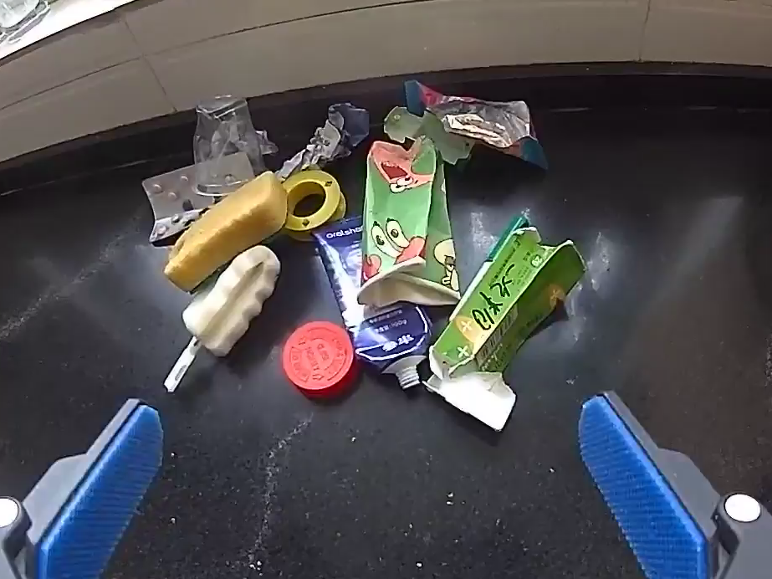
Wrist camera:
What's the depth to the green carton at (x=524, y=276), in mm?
324 mm.
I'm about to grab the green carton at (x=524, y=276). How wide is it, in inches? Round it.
2 in wide.
